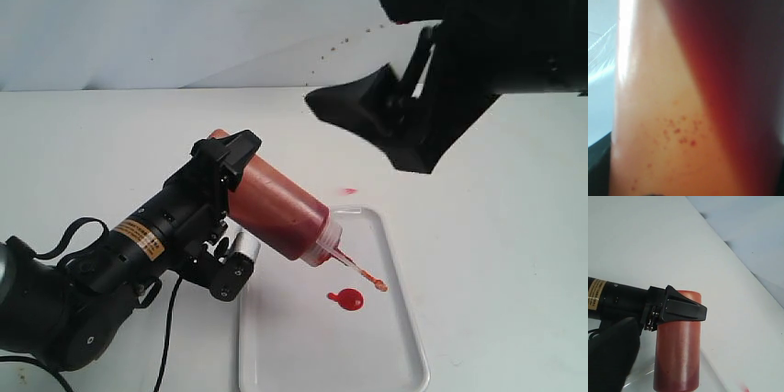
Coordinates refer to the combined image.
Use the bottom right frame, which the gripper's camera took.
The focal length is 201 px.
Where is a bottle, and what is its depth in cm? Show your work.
Pixel: (677, 351)
Endpoints: (655, 356), (699, 357)
Size in pixels = √((699 − 655)² + (357 − 356)²) = 44 px
Real size ≈ 6.6 cm
Distance = focal length × real size ÷ size in pixels = 201 × 6.6 ÷ 44 = 30.1 cm
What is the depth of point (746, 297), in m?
0.655
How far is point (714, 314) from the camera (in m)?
0.566
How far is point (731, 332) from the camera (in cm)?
54.5
